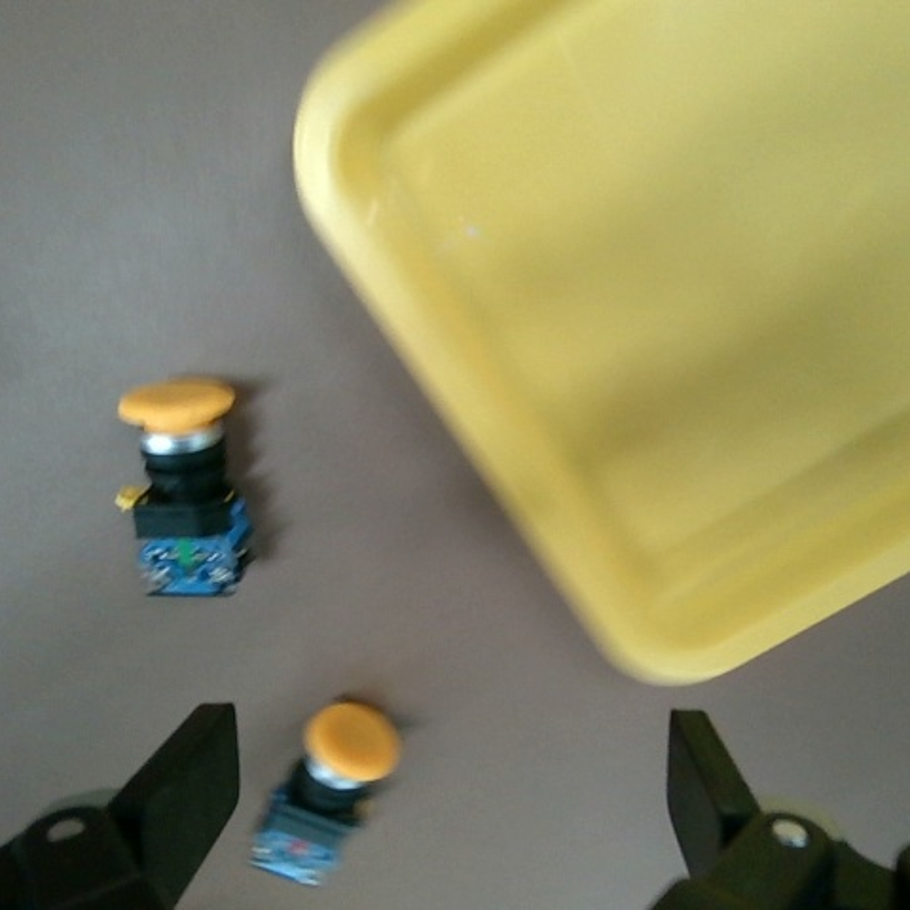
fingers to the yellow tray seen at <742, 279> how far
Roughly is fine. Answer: 198 mm.
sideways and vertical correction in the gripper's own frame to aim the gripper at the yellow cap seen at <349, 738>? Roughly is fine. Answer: 57 mm to the left and 78 mm down.
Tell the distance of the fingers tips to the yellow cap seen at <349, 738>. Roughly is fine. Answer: 173 mm.
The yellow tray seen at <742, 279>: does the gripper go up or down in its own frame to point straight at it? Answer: Up.
